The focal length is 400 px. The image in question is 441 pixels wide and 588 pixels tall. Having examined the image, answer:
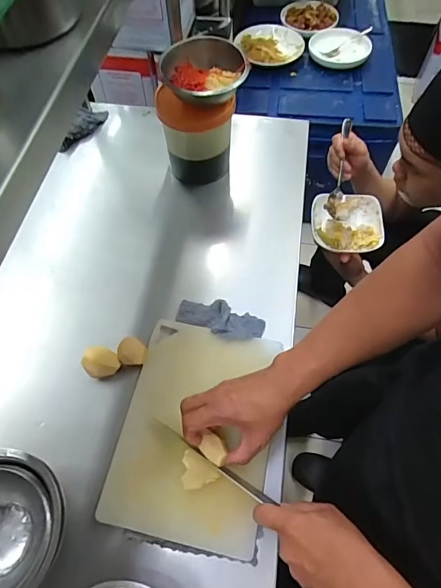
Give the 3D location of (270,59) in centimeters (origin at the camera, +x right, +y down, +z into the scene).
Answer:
(18.9, -88.2, 147.0)

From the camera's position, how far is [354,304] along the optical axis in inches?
17.74

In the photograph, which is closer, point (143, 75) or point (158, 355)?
point (158, 355)

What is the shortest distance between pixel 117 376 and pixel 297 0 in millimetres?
1740

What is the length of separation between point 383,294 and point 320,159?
1.209 metres

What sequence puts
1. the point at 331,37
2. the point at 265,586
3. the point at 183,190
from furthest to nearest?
the point at 331,37, the point at 183,190, the point at 265,586

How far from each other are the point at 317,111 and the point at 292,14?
54.0cm

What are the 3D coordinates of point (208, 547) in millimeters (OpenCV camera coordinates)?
(-16, 321, 511)

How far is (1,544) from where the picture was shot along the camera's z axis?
0.504 metres

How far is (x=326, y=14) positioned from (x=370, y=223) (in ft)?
3.917

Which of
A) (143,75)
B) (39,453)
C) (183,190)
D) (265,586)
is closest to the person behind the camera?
(265,586)

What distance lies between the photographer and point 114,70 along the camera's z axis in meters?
1.318

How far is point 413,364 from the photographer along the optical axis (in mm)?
469

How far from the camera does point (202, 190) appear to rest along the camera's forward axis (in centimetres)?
81.9

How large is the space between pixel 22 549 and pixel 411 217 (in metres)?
1.061

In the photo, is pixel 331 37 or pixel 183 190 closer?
pixel 183 190

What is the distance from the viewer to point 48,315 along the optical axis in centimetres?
69.4

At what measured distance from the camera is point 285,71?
1.462 m

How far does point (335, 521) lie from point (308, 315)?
47.93 inches

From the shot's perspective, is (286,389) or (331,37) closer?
(286,389)

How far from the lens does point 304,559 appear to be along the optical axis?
433 millimetres

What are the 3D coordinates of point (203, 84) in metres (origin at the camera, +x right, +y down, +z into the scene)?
(-0.029, -0.353, 0.659)

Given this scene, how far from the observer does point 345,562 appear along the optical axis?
15.91 inches
